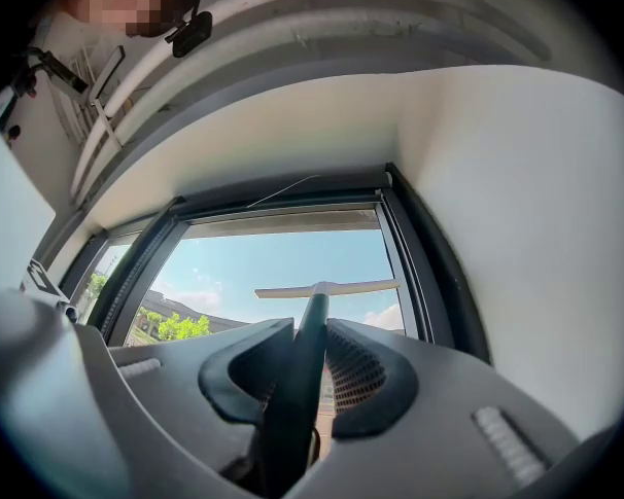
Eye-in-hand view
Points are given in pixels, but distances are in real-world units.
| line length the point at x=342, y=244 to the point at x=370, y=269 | 113 mm |
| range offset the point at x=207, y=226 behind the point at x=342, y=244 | 123 mm |
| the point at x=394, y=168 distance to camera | 375 mm |
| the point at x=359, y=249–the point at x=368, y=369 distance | 397 mm |
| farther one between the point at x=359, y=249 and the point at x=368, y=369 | the point at x=359, y=249 |
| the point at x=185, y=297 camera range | 420 mm |
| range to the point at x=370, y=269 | 398 mm |
